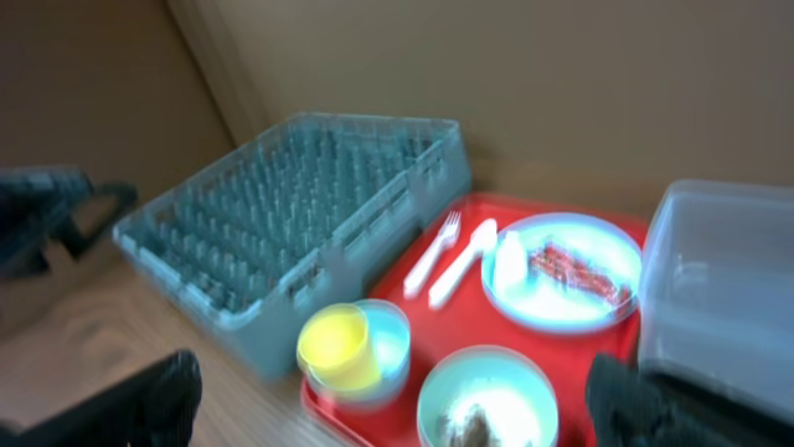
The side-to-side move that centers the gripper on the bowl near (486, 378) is 0.09m right.
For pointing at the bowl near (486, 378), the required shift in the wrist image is down.
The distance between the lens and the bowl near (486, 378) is 0.40m.
